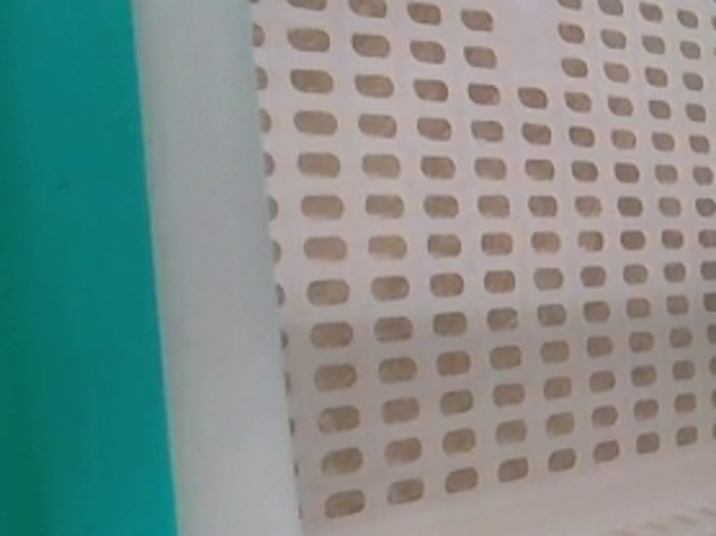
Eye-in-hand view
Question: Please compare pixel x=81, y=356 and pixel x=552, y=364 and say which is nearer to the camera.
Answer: That would be pixel x=81, y=356.

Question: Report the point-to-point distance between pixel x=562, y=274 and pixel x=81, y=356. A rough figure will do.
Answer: Roughly 18 cm.

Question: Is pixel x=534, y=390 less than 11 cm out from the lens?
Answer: no

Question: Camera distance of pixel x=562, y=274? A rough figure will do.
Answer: Looks like 26 cm.

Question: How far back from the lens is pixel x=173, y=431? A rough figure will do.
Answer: Close to 11 cm.

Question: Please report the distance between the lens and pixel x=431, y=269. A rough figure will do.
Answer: It's 24 cm away.

